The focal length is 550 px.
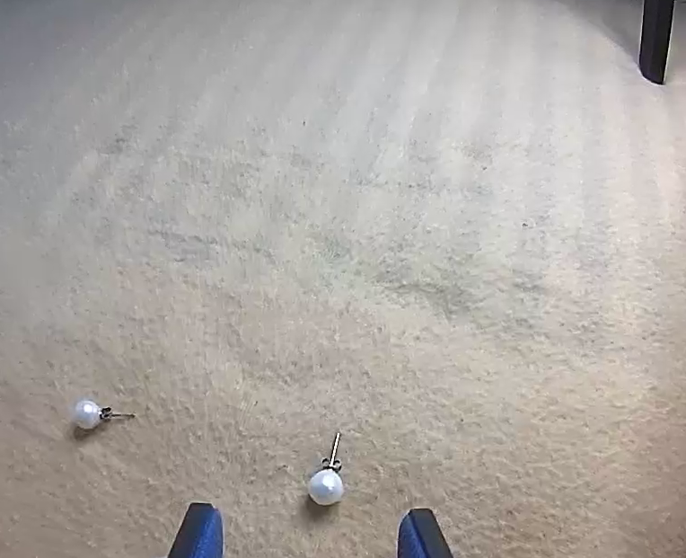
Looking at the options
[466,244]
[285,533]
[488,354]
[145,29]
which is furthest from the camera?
[145,29]

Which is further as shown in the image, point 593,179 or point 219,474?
point 593,179

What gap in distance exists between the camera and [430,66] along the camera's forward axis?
0.238 m

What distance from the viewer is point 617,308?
0.523 ft

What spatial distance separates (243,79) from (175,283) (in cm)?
11.4

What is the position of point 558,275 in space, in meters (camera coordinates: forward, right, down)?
(0.168, 0.069, -0.003)

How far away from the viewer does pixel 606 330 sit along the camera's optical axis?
155mm

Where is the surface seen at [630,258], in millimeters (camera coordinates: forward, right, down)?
(170, 98, -10)

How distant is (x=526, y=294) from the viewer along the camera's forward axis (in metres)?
0.164

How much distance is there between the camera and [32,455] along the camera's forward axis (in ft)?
0.472

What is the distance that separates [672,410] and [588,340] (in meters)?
0.034

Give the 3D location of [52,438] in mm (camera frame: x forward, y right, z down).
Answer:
(147, -89, 46)

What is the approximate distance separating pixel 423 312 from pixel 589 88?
5.89 inches

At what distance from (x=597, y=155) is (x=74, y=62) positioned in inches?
10.68

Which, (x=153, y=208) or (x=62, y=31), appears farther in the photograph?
(x=62, y=31)

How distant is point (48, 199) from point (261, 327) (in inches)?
4.71

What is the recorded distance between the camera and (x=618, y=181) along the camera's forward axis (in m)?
0.192

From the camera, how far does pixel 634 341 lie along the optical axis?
153mm

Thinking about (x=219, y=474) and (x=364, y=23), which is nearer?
(x=219, y=474)

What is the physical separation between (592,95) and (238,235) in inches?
6.65

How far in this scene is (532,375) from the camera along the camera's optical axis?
0.149 m

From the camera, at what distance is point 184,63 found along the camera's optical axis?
0.256 m

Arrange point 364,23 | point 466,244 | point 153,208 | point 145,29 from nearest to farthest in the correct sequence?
1. point 466,244
2. point 153,208
3. point 364,23
4. point 145,29
